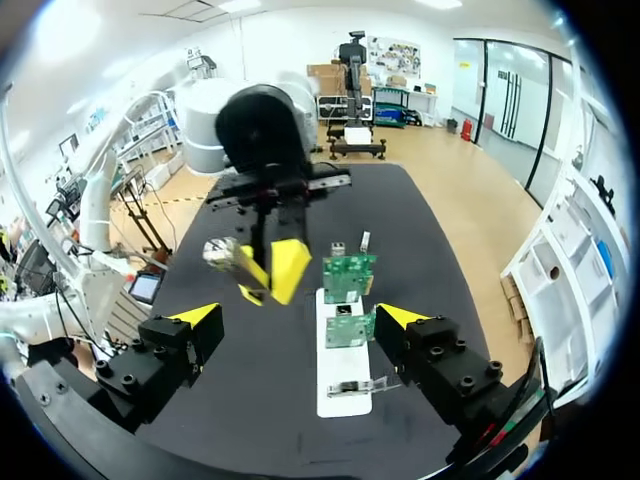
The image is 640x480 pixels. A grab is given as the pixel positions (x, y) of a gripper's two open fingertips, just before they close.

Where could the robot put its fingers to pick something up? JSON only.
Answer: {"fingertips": [[361, 371], [362, 403]]}

